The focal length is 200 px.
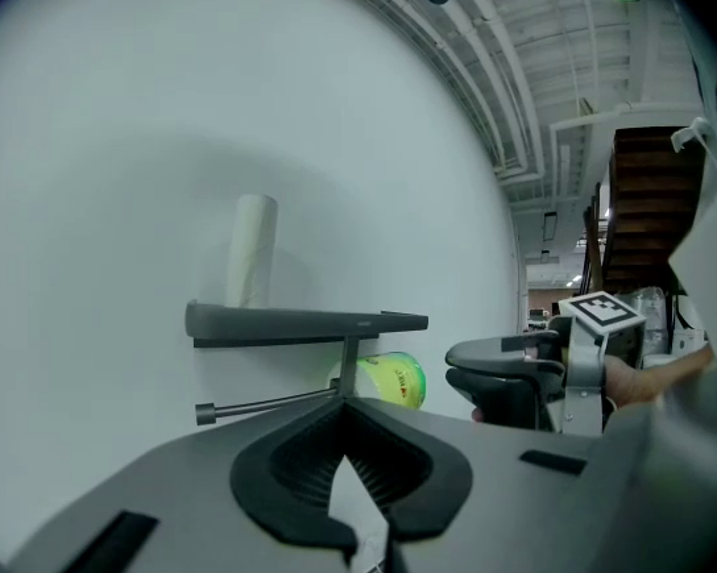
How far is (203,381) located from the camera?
0.16m

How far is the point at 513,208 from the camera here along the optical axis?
2.31m

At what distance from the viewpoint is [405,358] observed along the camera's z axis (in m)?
0.25

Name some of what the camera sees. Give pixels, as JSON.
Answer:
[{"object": "thin rod", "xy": [266, 406]}]

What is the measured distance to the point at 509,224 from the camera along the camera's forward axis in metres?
1.80

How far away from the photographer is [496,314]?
105.0cm

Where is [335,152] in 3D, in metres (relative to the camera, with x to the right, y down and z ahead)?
(-0.035, -0.223, 0.297)

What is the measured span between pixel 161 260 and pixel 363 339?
29.6cm

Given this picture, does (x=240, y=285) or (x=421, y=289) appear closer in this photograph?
(x=240, y=285)

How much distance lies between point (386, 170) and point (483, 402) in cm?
42.4

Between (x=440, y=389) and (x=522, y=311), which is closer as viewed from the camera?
(x=440, y=389)

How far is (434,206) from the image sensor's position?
0.53m

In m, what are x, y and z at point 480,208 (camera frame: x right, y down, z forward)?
(0.620, -0.400, 0.912)

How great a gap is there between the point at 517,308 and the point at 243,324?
8.455 feet

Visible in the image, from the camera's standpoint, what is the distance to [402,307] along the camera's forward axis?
1.327 ft

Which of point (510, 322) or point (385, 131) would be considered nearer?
point (385, 131)

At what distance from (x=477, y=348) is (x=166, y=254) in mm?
306

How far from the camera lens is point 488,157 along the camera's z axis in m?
1.52
